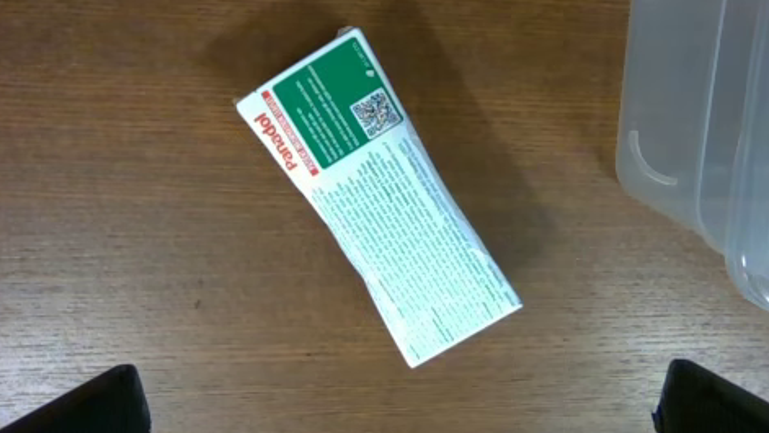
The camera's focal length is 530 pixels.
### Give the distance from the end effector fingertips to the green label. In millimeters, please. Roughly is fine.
117 millimeters

